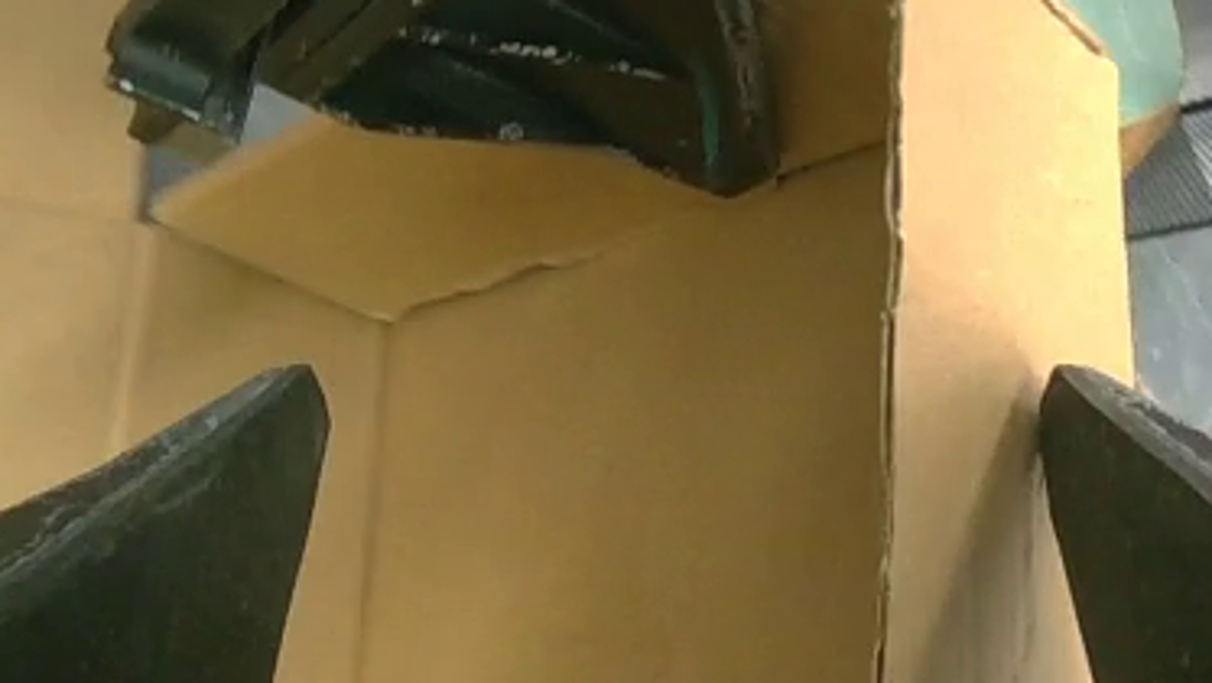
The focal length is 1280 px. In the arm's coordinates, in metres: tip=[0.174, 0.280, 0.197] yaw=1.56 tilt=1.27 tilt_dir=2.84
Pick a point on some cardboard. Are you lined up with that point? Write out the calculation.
Cardboard: pixel (687, 626)
Spot straight below the gripper: (676, 398)
Gap right in the image: about 0.047 m
Gap up in the image: about -0.026 m
Image right, in the arm's axes = (cos(yaw), sin(yaw)) = (cos(1.56), sin(1.56)) = (0.011, 1.000)
Image up, in the arm's axes = (-sin(yaw), cos(yaw)) = (-1.000, 0.011)
Move = gap right * image right + gap up * image up = 0.047 * (0.011, 1.000) + (-0.026) * (-1.000, 0.011) = (0.027, 0.047) m
New position = tip + move = (0.174, 0.280) + (0.027, 0.047) = (0.201, 0.327) m
Distance to move = sqrt(0.027^2 + 0.047^2) = 0.054 m
Lined up (within 0.02 m)? 0.054 >= 0.02, so no
